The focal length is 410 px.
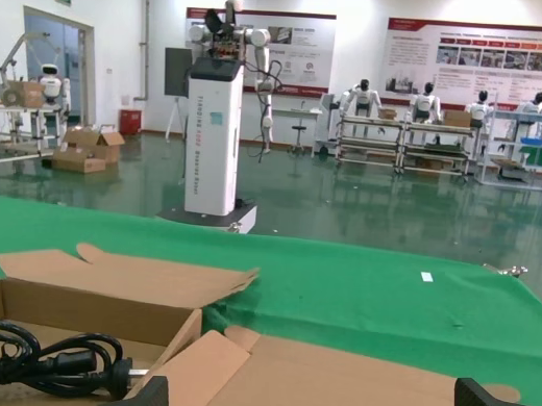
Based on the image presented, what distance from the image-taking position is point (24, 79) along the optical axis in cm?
507.3

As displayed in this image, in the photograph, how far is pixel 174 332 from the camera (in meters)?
0.452

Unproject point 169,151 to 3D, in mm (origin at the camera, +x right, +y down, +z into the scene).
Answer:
(-1496, -757, 6097)

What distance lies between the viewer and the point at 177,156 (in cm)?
575.8

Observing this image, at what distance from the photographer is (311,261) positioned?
0.719 metres

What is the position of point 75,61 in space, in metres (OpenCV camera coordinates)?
(-2.844, -2.055, 6.048)

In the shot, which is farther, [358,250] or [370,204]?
[370,204]

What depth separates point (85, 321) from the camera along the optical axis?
1.547 ft

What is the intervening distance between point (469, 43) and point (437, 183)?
7.193ft

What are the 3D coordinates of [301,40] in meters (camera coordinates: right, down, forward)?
(0.468, -2.464, 6.245)

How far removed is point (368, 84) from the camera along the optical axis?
20.042 ft

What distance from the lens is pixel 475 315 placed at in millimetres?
566

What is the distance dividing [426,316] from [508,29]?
6.540 m

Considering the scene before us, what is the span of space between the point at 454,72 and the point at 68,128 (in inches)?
214.49

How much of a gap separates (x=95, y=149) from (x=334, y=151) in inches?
130.99

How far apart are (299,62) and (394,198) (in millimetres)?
2936

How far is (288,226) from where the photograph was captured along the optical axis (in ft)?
11.196

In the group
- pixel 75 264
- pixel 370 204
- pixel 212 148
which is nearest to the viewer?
pixel 75 264

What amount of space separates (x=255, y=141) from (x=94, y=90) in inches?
99.79

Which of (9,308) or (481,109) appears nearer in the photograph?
(9,308)

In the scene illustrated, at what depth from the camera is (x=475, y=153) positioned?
18.233ft

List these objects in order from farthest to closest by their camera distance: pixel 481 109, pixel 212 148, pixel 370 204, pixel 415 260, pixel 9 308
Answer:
pixel 481 109 → pixel 370 204 → pixel 212 148 → pixel 415 260 → pixel 9 308

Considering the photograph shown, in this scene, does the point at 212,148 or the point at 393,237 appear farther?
the point at 393,237
